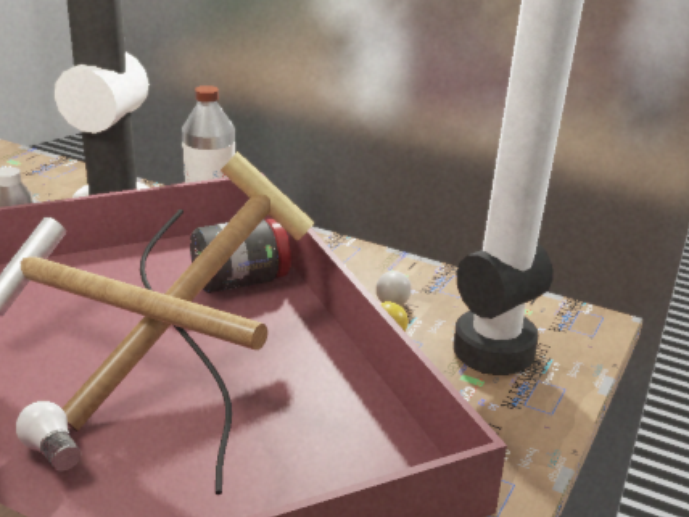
The ball @ (x=393, y=287) is at a depth of 1.01 metres.
The front-to-back separation from the bulb @ (x=49, y=434) back to the spot at (x=218, y=347) is 0.19 metres.
Comparing the spot at (x=119, y=316) and the spot at (x=76, y=401), the more distant object is the spot at (x=119, y=316).
Going straight from the hammer @ (x=190, y=282) to the bulb @ (x=49, y=434) covers 0.20 metres.
The hammer @ (x=190, y=282) appears at a camera distance of 0.88 metres.
The range from the camera to the spot at (x=184, y=131) is 1.18 metres.
